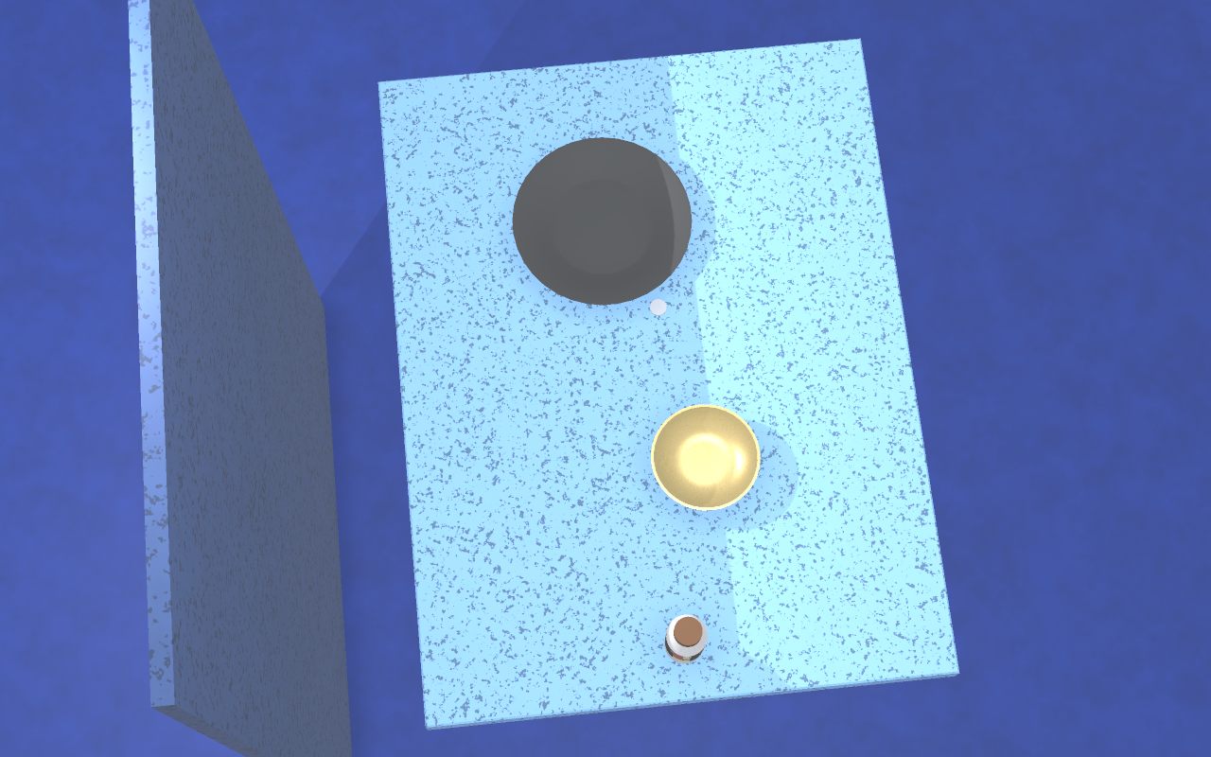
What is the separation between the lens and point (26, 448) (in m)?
2.929

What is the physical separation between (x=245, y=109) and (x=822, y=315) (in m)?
1.330

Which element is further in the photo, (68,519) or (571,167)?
(68,519)

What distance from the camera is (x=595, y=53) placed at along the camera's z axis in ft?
10.270

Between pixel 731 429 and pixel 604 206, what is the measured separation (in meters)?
0.306

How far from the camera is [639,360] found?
2125 millimetres

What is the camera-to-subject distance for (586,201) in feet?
7.139

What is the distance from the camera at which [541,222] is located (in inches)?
85.17

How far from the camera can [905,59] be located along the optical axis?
3.131m

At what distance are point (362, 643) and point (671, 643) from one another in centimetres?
98.8

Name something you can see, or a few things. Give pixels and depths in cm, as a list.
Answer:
- coin [658, 307]: 214.1 cm
- bowl [705, 457]: 208.9 cm

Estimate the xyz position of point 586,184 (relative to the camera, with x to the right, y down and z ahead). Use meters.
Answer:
(-0.023, -0.227, 2.182)

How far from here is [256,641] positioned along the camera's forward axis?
203.0 centimetres

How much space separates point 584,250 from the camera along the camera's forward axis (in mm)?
2159

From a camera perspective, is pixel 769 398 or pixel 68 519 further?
pixel 68 519

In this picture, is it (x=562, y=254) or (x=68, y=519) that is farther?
(x=68, y=519)

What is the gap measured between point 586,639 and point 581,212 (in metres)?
0.497

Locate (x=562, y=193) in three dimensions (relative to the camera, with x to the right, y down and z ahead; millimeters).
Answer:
(-50, -216, 2178)
